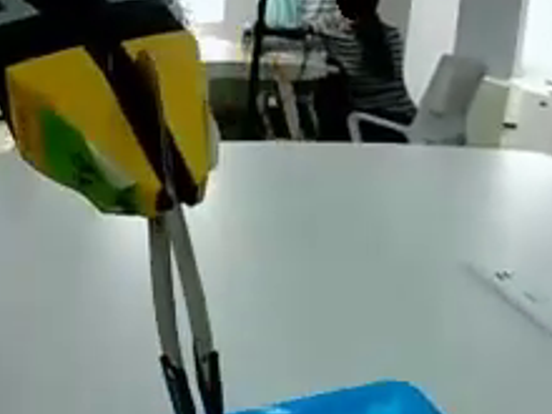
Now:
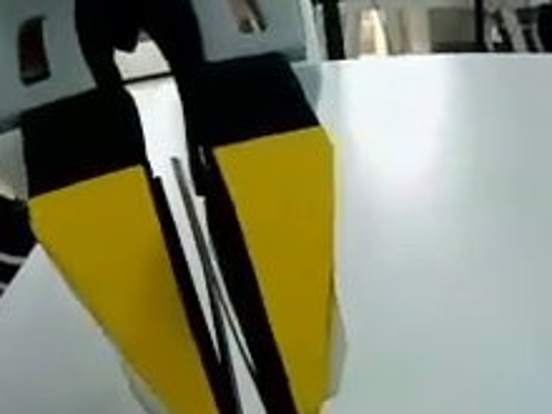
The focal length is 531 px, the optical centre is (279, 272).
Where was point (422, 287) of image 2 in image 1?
[99, 372]
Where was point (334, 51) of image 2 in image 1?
hidden
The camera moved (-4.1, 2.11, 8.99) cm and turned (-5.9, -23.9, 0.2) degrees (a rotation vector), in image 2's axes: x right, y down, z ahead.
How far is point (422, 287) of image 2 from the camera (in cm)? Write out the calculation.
In image 1: (99, 372)
Lens distortion: too large to triangulate
Depth: about 24.0 cm
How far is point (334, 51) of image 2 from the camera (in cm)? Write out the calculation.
In image 1: hidden, so can't triangulate
Depth: about 95.4 cm
